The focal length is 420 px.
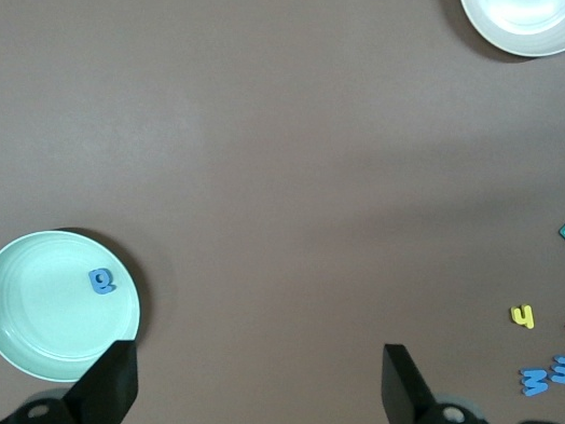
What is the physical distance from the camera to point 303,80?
507 millimetres

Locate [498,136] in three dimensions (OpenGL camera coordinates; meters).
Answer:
(0.273, 0.095, -0.521)

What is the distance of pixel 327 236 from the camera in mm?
539

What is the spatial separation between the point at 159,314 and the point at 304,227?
224 mm

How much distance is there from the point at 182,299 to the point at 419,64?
42.3 centimetres

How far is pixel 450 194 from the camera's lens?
20.96 inches

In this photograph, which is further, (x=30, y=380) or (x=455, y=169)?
(x=30, y=380)

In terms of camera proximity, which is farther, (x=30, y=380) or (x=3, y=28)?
(x=30, y=380)

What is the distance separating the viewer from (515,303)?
55.8cm

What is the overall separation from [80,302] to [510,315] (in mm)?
572

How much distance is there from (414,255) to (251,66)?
0.316 meters

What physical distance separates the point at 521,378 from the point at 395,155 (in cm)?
36.0

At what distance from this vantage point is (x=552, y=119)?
1.701 feet

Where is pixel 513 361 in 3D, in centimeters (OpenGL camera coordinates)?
(31.9, -20.7, -57.2)

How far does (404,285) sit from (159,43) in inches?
17.07

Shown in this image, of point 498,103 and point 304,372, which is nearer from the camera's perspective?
point 498,103

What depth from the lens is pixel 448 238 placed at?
54.2 cm

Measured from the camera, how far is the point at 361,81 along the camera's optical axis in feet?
1.668

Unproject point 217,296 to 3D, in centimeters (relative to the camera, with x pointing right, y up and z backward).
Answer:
(-8.5, -11.0, -55.0)

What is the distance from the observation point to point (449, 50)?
50.4 centimetres

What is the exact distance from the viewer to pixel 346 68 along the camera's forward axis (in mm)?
506
